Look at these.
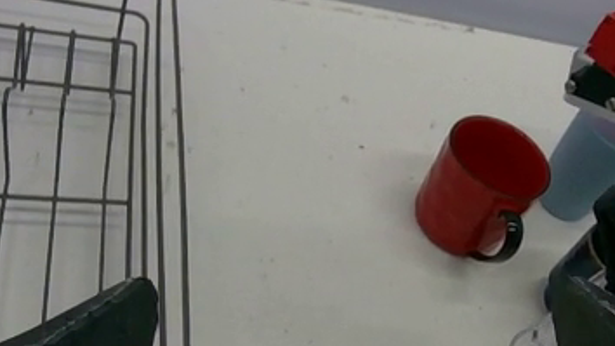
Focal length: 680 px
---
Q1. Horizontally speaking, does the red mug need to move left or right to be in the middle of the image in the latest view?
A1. left

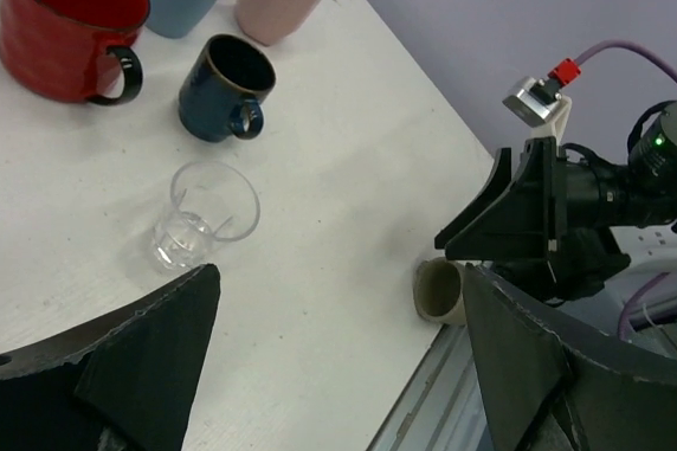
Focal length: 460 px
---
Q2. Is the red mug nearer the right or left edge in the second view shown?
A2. left

